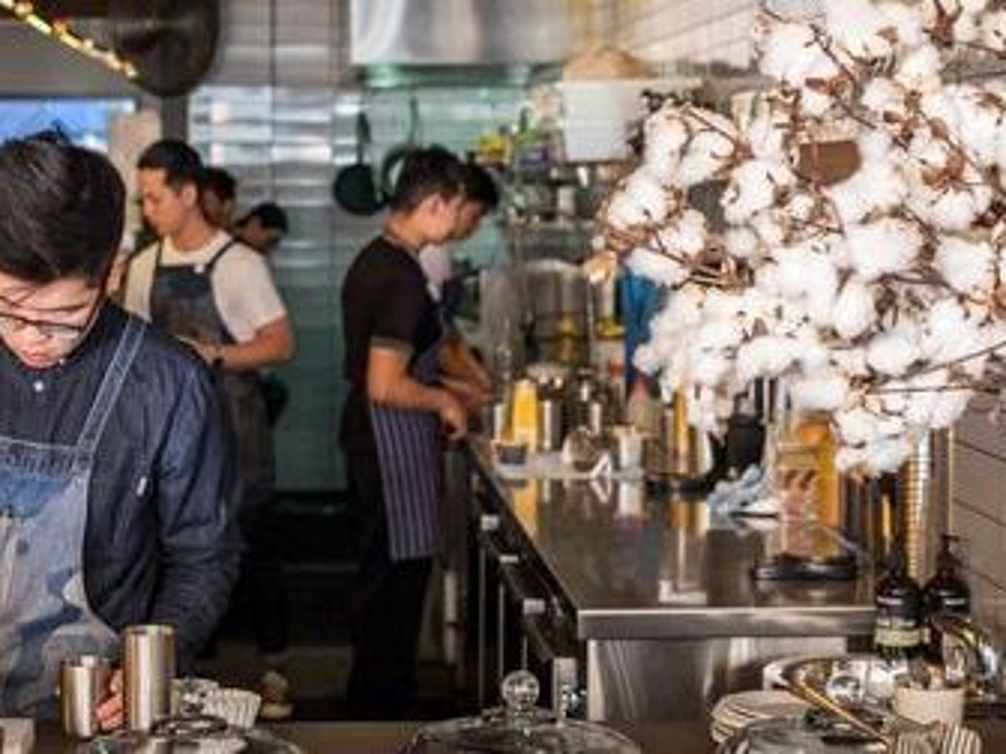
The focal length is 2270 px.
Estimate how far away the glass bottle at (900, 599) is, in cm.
322.1
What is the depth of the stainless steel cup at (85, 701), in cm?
260.9
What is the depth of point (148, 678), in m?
2.479
